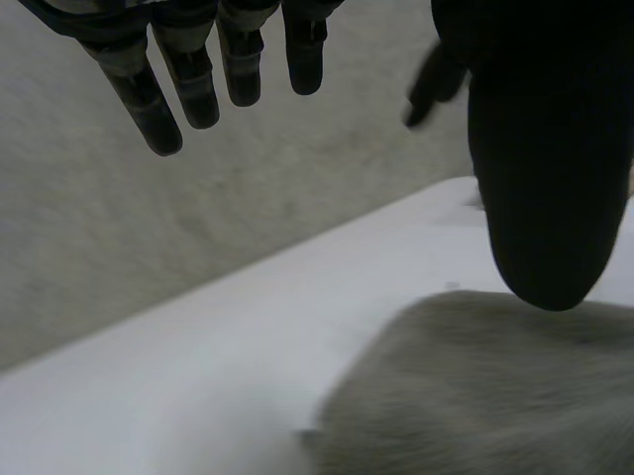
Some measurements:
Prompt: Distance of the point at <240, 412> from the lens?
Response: 31.1 centimeters.

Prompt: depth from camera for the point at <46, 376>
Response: 49.0 centimeters.

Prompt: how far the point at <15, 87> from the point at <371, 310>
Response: 54.8 centimeters.

